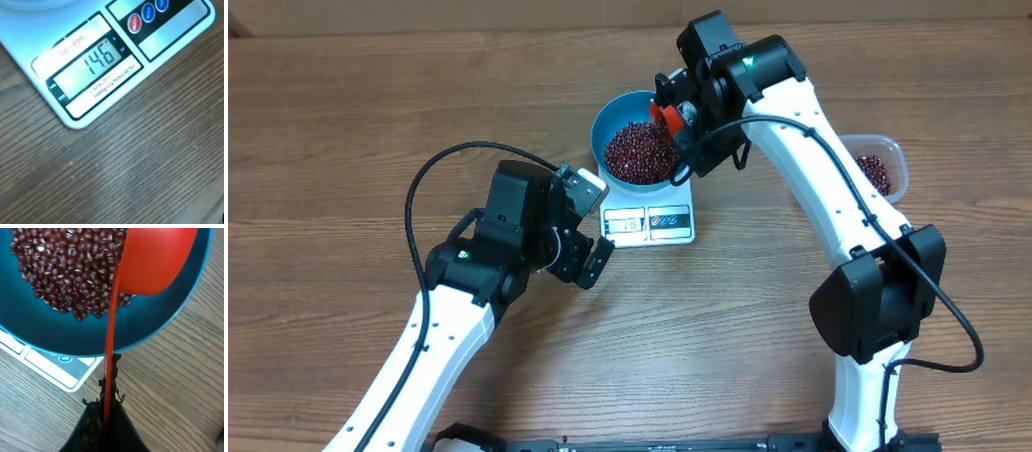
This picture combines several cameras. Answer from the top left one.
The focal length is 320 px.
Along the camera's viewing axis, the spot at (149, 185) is 25 cm out.
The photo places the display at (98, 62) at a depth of 24 cm.
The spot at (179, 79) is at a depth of 27 cm.
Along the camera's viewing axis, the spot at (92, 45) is 24 cm out.
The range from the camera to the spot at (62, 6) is 24 cm.
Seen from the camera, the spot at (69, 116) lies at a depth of 24 cm.
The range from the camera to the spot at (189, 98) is 27 cm.
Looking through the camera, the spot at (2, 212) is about 24 cm away.
